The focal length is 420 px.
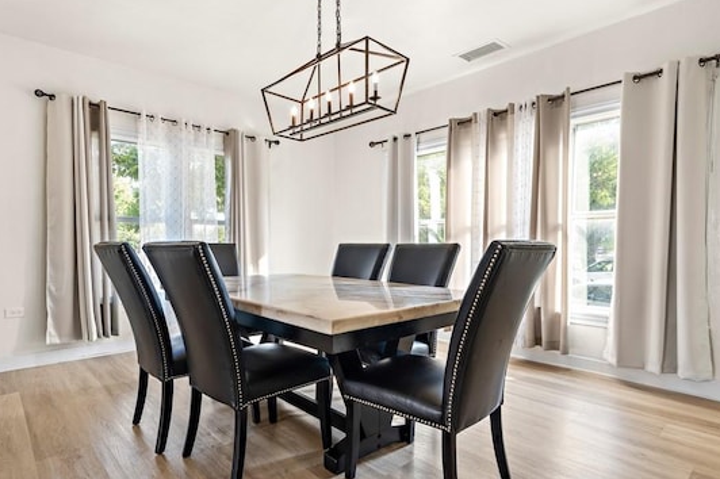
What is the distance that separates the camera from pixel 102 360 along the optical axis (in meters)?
3.54

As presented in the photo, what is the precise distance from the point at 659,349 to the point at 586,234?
3.23 feet

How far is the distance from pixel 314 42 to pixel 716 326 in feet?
11.5

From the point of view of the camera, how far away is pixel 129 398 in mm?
2686

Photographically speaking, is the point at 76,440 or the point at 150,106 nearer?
the point at 76,440

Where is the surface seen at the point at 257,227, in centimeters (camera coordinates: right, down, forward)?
(-115, -13, 462)

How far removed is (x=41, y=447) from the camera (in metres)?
2.03

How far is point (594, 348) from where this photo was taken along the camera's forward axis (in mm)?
3288

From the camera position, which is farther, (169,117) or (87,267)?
(169,117)

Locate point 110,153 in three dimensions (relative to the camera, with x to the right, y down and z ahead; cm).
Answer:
(-222, -77, 361)

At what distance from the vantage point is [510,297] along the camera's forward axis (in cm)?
145

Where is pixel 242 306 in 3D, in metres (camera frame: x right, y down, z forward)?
(-0.52, 0.29, 1.82)

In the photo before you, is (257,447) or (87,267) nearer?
(257,447)

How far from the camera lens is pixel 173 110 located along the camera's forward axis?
4154 millimetres

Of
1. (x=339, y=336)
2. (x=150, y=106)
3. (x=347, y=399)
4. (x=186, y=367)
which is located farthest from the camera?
(x=150, y=106)

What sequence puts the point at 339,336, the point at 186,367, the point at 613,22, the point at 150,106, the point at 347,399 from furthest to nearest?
the point at 150,106, the point at 613,22, the point at 186,367, the point at 347,399, the point at 339,336

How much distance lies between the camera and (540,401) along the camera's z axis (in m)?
2.70

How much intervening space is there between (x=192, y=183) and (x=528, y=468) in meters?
3.70

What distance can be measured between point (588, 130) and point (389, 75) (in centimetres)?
196

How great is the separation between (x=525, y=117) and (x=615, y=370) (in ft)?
6.96

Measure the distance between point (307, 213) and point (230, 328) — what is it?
3.84 m

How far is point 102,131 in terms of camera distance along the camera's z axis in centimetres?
356

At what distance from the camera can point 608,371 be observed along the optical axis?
3.22 meters
